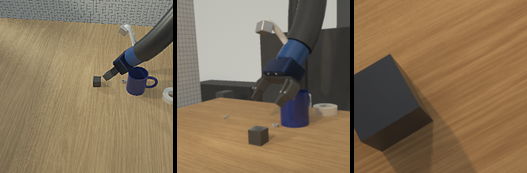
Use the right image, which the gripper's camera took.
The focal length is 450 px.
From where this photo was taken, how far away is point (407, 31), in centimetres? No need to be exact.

Roughly 24 centimetres.

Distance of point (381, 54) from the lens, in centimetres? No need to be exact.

Roughly 23 centimetres.

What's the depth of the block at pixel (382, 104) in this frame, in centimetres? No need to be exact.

Roughly 20 centimetres.

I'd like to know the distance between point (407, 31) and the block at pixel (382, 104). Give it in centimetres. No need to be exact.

Roughly 5 centimetres.

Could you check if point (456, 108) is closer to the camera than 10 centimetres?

No.

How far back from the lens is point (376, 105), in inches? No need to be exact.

Roughly 8 inches.

